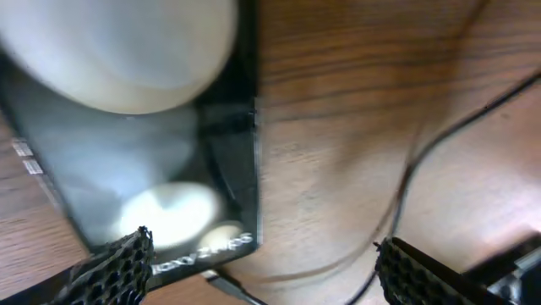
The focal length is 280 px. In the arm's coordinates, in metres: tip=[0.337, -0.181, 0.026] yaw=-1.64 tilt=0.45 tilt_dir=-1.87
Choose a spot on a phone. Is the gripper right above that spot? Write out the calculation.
Phone: at (229, 170)
Going straight down, the gripper lands at: (235, 190)
Error right in the picture ≈ -0.002 m
Error up in the picture ≈ 0.012 m
Picture right, in the arm's axes = (cos(yaw), sin(yaw)) = (cos(-1.64), sin(-1.64)) = (-0.069, -0.998)
Picture up, in the arm's axes = (-sin(yaw), cos(yaw)) = (0.998, -0.069)
Move = error right · picture right + error up · picture up = -0.002 · (-0.069, -0.998) + 0.012 · (0.998, -0.069) = (0.012, 0.001) m
Target = tip + move = (0.337, -0.181) + (0.012, 0.001) = (0.349, -0.180) m
Length of the move = √(0.012² + 0.001²) = 0.012 m
Lined up (within 0.02 m)? 0.012 < 0.02, so yes
